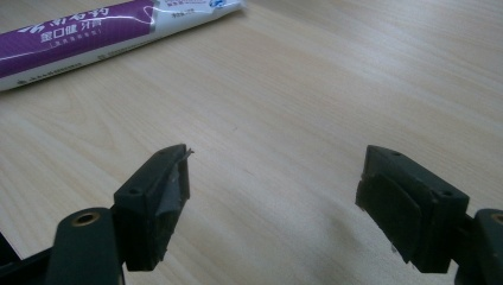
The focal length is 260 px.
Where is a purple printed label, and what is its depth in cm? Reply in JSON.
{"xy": [44, 43], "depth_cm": 15.9}
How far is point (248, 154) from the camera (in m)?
0.141
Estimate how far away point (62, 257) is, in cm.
5.0
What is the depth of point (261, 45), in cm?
18.5
